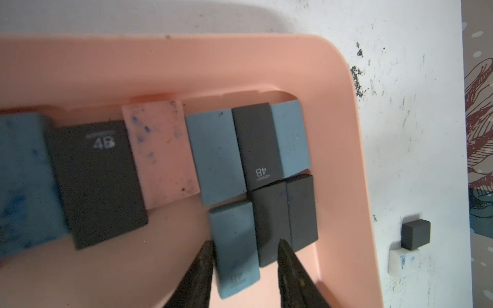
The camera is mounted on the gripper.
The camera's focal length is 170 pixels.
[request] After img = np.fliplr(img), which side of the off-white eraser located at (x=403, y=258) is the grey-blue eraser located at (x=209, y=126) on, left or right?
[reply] right
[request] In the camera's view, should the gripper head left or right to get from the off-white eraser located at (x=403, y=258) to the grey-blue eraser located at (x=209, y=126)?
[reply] left
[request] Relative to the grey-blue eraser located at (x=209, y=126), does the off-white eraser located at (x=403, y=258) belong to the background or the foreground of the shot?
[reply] the background
